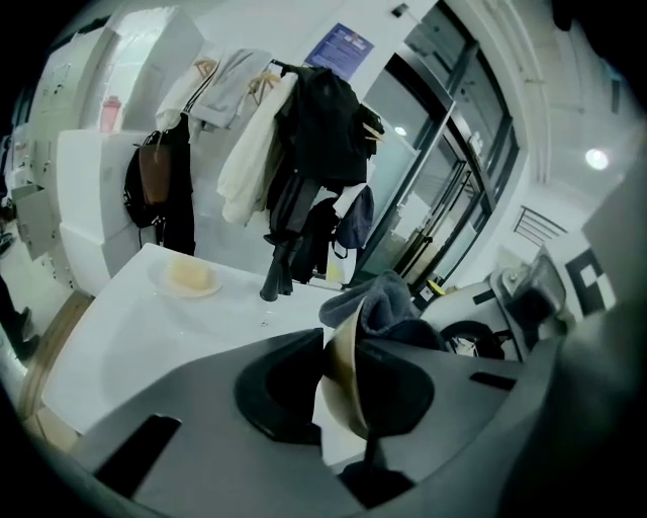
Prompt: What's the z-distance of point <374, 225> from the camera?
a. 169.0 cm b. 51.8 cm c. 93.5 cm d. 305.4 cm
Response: a

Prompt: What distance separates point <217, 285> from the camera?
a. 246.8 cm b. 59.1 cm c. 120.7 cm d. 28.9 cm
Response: d

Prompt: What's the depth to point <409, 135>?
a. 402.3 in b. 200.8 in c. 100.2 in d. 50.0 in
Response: d

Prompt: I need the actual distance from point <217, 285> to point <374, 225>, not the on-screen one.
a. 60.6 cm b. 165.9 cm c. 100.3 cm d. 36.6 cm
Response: b

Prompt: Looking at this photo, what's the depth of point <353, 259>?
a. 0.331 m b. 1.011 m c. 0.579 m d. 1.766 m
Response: b

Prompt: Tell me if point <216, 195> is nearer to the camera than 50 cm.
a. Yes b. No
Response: b

